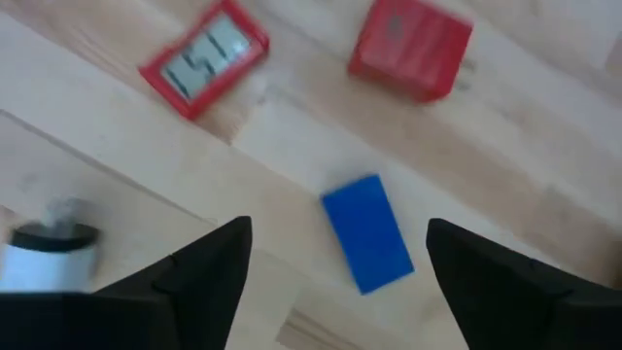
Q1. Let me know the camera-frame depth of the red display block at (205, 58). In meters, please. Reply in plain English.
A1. The range from the camera to the red display block at (205, 58) is 0.160 m.

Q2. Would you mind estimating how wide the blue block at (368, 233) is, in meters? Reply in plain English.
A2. A gripper closing on the blue block at (368, 233) needs an opening of about 0.033 m.

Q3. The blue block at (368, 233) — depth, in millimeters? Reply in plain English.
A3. From where the picture was taken, the blue block at (368, 233) is about 173 mm away.

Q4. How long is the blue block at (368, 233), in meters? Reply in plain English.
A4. From one end to the other, the blue block at (368, 233) is roughly 0.060 m.

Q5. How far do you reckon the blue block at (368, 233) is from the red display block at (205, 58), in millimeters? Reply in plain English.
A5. The straight-line distance between the blue block at (368, 233) and the red display block at (205, 58) is 125 mm.

